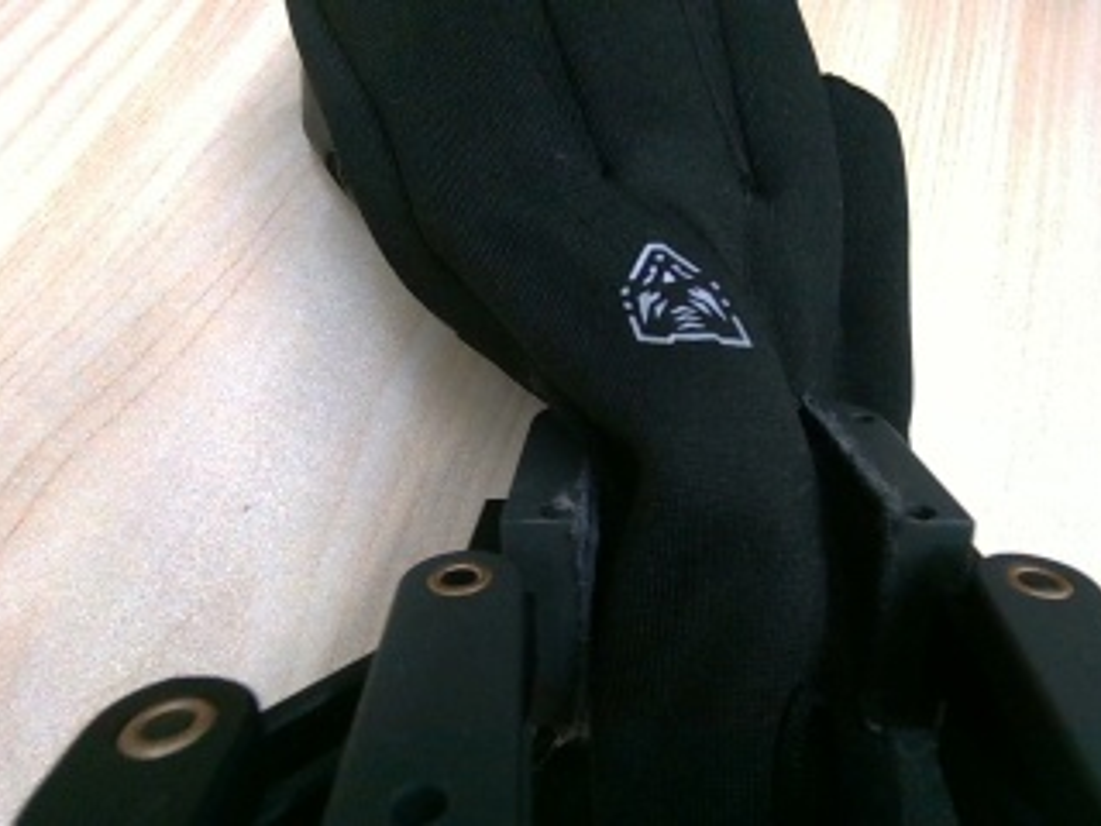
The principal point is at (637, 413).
Assuming the axes x right, y down, z forward, what is the location of the small white triangular logo in centimetres relative to the camera?
0.6, -1.3, 8.8
Taking the camera as the origin, where is the glove? Express it as x, y, z in centimetres along x right, y down, z forward.
0.7, 0.9, 8.0
